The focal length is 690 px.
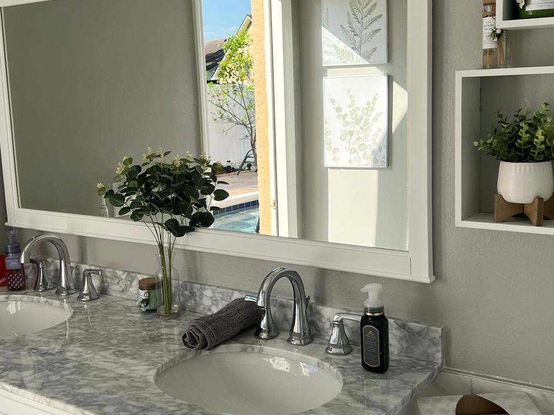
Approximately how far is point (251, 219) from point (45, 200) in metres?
0.87

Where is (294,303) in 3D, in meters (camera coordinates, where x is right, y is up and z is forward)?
(0.04, -0.23, 1.69)

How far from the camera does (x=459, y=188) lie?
1.40m

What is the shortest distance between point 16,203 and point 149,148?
0.69 meters

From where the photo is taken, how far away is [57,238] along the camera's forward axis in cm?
222

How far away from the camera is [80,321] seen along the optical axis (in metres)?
1.98

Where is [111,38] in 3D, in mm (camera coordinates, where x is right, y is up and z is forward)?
(-483, 495, 2008)

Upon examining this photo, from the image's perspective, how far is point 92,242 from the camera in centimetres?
226

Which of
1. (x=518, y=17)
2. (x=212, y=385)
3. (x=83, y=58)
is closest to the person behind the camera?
(x=518, y=17)

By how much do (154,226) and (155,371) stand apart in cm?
52

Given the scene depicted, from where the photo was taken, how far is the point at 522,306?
1478 millimetres

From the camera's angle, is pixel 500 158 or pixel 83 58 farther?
pixel 83 58

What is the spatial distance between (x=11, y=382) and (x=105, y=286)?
0.64 meters

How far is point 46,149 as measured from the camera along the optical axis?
2275 millimetres

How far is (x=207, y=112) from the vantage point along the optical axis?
1.84 meters

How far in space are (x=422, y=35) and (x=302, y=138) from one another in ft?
1.27

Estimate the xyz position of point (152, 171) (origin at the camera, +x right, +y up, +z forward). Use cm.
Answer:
(-33, 10, 183)

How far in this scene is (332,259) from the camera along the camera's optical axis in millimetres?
1685

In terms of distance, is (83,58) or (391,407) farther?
(83,58)

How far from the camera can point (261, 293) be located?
1.68 meters

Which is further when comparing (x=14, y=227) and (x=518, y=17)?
(x=14, y=227)

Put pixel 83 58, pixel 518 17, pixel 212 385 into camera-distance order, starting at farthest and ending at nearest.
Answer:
pixel 83 58 → pixel 212 385 → pixel 518 17

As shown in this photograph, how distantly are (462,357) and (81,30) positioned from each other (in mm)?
1435
